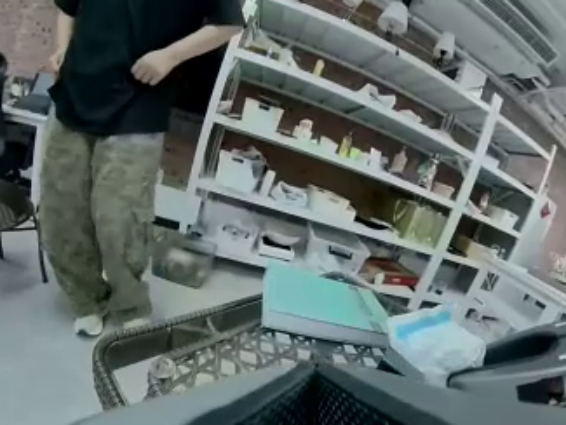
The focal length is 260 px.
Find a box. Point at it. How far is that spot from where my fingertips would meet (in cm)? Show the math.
Where the fingertips would meet: at (327, 358), depth ≈ 11.0 cm
Box: at (333, 249), depth ≈ 177.5 cm
Ahead = object depth − fingertip depth = 177.5 − 11.0 = 166.5 cm
Right of the fingertips ≈ 15.9 cm
Down from the fingertips ≈ 3.5 cm
Straight-line distance = √(ahead² + right² + down²) = √(166.5² + 15.9² + 3.5²) = 167.3 cm
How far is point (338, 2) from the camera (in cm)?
188.3
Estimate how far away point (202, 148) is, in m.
1.52
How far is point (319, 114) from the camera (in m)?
2.16
